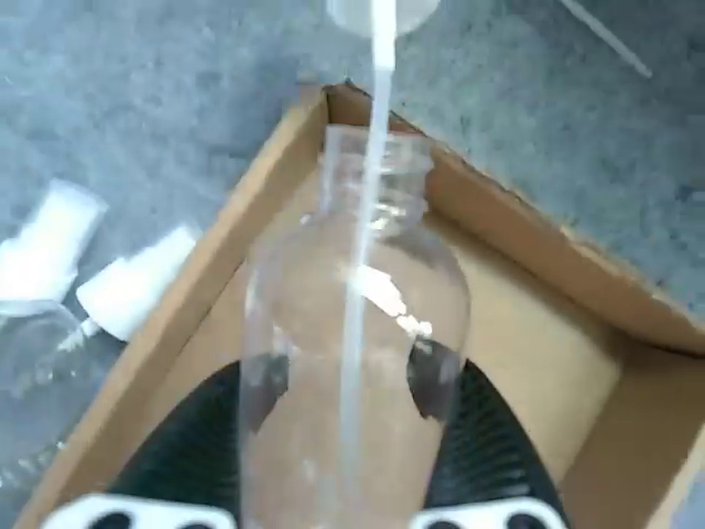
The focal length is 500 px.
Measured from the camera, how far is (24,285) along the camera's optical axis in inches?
5.98

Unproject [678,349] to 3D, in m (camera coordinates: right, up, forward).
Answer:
(0.107, -0.029, 0.171)

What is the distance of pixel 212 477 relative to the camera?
0.08 meters

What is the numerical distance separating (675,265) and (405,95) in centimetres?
12.1

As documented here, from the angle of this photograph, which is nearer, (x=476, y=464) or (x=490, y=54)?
(x=476, y=464)

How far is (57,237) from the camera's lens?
0.15m

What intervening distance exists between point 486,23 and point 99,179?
14.8cm

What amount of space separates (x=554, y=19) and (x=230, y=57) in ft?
0.40

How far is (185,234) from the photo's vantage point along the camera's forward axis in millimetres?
167

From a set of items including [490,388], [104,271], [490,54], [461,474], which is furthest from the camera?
[490,54]

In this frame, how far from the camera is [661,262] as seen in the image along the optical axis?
0.19m

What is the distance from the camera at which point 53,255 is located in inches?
6.03

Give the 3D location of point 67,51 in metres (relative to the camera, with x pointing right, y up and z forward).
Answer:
(-0.101, 0.073, 0.169)

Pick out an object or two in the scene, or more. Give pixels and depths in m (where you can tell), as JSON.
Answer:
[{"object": "cardboard box", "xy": [529, 236], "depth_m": 0.156}, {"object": "uncapped bottle", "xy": [353, 254]}]

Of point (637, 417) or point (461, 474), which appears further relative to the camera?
point (637, 417)

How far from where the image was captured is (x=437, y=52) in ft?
0.60

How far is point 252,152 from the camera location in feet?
0.57

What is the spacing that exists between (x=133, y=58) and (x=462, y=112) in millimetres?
117
